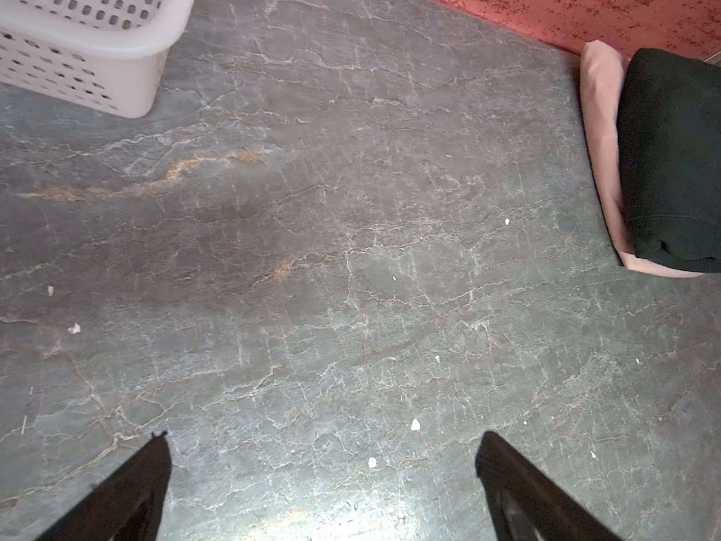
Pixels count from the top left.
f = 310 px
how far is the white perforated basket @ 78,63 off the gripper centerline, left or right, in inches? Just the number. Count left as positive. 5.4
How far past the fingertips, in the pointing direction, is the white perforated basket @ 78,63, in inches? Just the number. 5.8
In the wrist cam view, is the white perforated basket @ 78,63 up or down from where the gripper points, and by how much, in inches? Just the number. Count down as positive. -4.3
